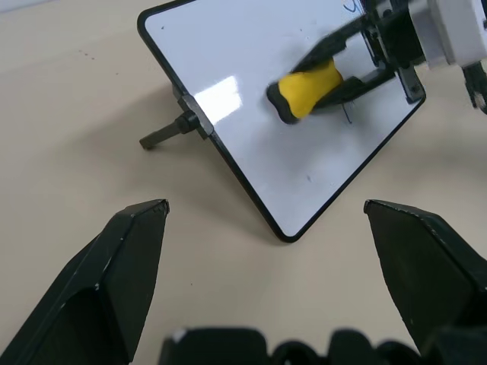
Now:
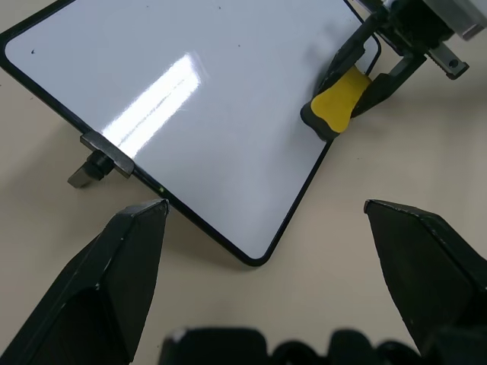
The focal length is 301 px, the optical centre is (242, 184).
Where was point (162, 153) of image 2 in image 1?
[235, 129]
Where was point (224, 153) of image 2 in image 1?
[281, 143]
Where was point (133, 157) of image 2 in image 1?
[213, 124]
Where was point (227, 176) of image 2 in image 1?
[280, 163]
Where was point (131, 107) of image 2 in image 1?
[220, 87]
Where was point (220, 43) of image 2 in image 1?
[295, 58]
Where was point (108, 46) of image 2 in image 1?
[214, 37]
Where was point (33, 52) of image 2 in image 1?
[163, 27]
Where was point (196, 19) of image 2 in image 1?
[281, 35]
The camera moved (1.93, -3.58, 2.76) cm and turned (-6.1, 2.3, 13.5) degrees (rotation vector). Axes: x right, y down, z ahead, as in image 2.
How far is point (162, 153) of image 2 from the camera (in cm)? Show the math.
Match in image 1: (235, 129)
Lens distortion: small
Without the rotation = (235, 129) rotated by (6.1, -2.3, -13.5) degrees = (206, 100)
Shift in y = 100 - 153 = -53 px
Pixels from centre = 100 - 184 = -84 px
Depth = (focal length × move down - pixels from centre × move ahead) / shift = (301 × (-3.58) - (-84) × 2.76) / (-53) = (-1077.58 - (-231.84)) / (-53) = -845.74 / (-53) = 16.0 cm
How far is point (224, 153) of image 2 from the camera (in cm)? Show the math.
Match in image 1: (281, 143)
Lens distortion: small
Without the rotation = (281, 143) rotated by (6.1, -2.3, -13.5) degrees = (255, 103)
Shift in y = 103 - 153 = -50 px
Pixels from centre = 103 - 184 = -81 px
Depth = (focal length × move down - pixels from centre × move ahead) / shift = (301 × (-3.58) - (-81) × 2.76) / (-50) = (-1077.58 - (-223.56)) / (-50) = -854.02 / (-50) = 17.1 cm
